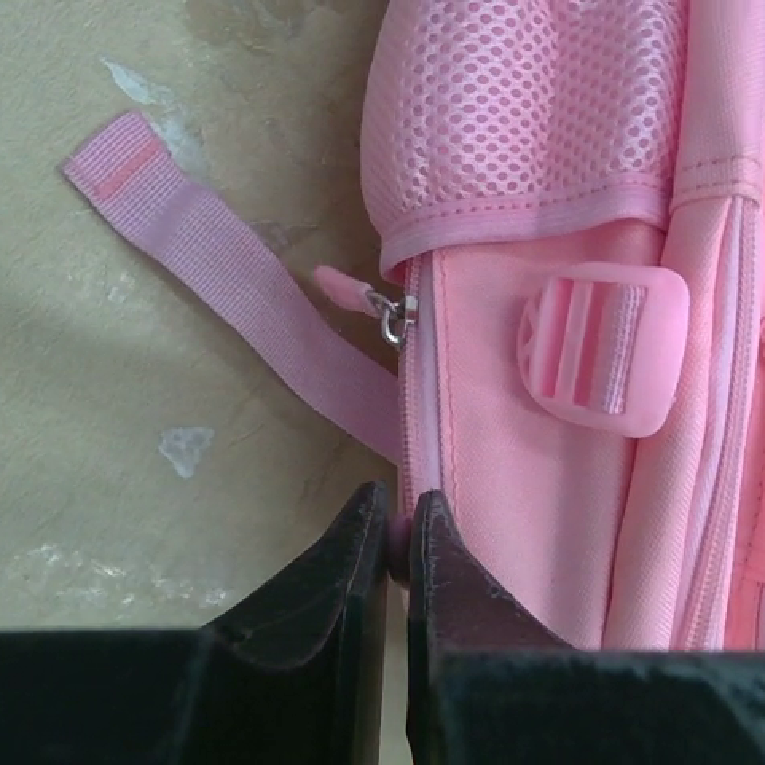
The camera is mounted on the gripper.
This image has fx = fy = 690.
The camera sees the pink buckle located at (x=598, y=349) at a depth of 14.4 centimetres.
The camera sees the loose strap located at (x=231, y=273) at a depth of 21.4 centimetres.
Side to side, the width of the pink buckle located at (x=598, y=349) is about 3.6 centimetres.
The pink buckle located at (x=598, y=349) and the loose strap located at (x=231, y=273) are 12.3 centimetres apart.
